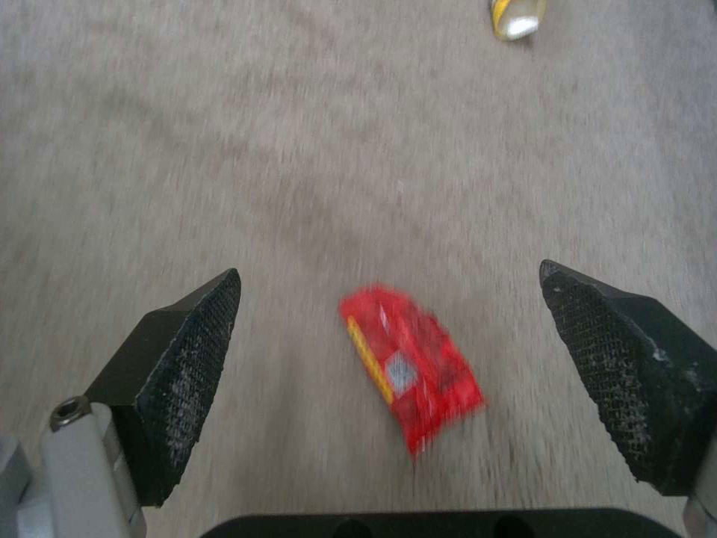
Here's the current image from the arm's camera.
How much farther from the camera is the spot at (250, 295) than the spot at (664, 428) in mm? Answer: 130
Is it more than 300 mm from the camera to the spot at (475, 368)? Answer yes or no. Answer: no
Kindly provide the distance between the spot at (366, 382) and the spot at (250, 295). Answer in mm. Answer: 76
What depth would a depth sensor at the camera report for the spot at (249, 281) in mm? Answer: 212
the camera and the spot at (374, 357) more than 90 mm apart? Answer yes or no. Answer: yes
How far is it from the spot at (579, 306) over to the spot at (374, 357) in mm? Answer: 118
From where this photo was taken, how far away is the spot at (366, 382) in mm? Answer: 207
